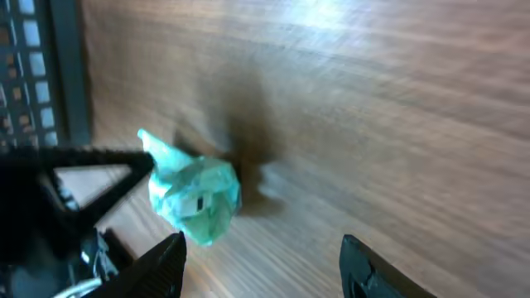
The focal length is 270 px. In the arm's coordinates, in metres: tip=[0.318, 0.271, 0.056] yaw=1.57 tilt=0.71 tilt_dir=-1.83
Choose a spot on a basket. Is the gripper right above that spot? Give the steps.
Basket: pixel (50, 57)
Going straight down, the gripper lands at: (344, 188)
Gap right in the image ≈ -0.389 m
Gap up in the image ≈ 0.082 m
Image right, in the arm's axes = (cos(yaw), sin(yaw)) = (cos(1.57), sin(1.57)) = (0.001, 1.000)
Image up, in the arm's axes = (-sin(yaw), cos(yaw)) = (-1.000, 0.001)
Move = gap right * image right + gap up * image up = -0.389 * (0.001, 1.000) + 0.082 * (-1.000, 0.001) = (-0.082, -0.389) m
Target = tip + move = (0.318, 0.271) + (-0.082, -0.389) = (0.236, -0.118) m
Length of the move = sqrt((-0.082)^2 + (-0.389)^2) = 0.398 m
Lined up (within 0.02 m)? 0.398 >= 0.02, so no
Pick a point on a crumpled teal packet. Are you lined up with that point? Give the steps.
Crumpled teal packet: pixel (196, 199)
Going straight down, the gripper lands at: (344, 188)
Gap right in the image ≈ -0.098 m
Gap up in the image ≈ -0.027 m
Image right, in the arm's axes = (cos(yaw), sin(yaw)) = (cos(1.57), sin(1.57)) = (0.001, 1.000)
Image up, in the arm's axes = (-sin(yaw), cos(yaw)) = (-1.000, 0.001)
Move = gap right * image right + gap up * image up = -0.098 * (0.001, 1.000) + (-0.027) * (-1.000, 0.001) = (0.027, -0.098) m
Target = tip + move = (0.318, 0.271) + (0.027, -0.098) = (0.345, 0.173) m
Length of the move = sqrt(0.027^2 + (-0.098)^2) = 0.102 m
Lined up (within 0.02 m)? 0.102 >= 0.02, so no
